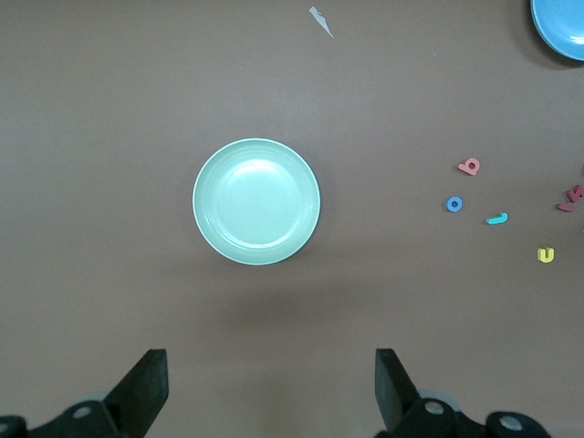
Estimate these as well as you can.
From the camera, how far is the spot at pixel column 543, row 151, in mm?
Maybe 578 millimetres.

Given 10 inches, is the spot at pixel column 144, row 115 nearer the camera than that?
nope

